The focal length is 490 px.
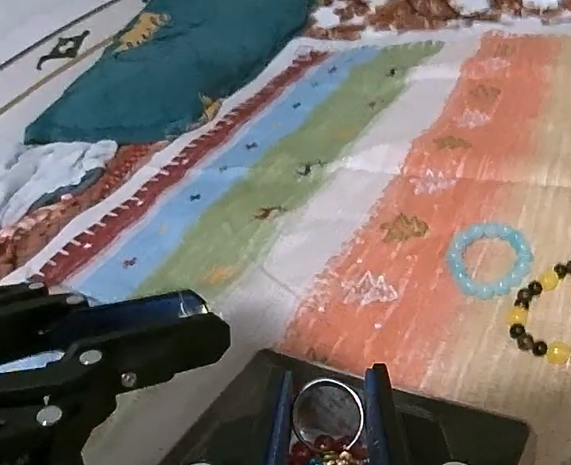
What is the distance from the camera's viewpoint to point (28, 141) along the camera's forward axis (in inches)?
34.35

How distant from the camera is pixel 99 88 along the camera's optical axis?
0.865 meters

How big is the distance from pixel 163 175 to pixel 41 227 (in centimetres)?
19.6

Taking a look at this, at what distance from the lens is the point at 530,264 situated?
308mm

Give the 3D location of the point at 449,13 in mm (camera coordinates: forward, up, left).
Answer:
(830, 425, -301)

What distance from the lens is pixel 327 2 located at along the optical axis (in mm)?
1064

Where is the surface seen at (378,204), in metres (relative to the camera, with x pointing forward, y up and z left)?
(0.427, 0.025, -0.082)

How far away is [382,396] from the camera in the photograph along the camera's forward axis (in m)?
0.104

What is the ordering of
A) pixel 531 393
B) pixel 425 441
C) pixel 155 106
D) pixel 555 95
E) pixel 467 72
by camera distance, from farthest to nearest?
pixel 155 106 → pixel 467 72 → pixel 555 95 → pixel 531 393 → pixel 425 441

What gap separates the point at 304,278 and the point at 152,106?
1.793ft

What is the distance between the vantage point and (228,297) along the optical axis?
0.392 meters

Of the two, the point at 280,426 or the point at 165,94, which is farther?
the point at 165,94

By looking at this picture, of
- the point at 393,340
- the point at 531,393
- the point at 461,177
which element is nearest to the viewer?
the point at 531,393

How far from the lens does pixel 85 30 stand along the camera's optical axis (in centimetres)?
99.2

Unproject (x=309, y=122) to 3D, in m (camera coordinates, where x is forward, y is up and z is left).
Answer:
(0.639, 0.146, -0.030)

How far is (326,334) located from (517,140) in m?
0.280

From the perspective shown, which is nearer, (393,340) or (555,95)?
(393,340)

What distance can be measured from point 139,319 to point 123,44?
0.975 m

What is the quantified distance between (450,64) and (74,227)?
0.559 meters

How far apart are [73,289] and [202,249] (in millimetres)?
159

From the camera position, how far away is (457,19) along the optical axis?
0.798 meters

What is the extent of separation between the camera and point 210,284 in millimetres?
419

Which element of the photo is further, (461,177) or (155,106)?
(155,106)
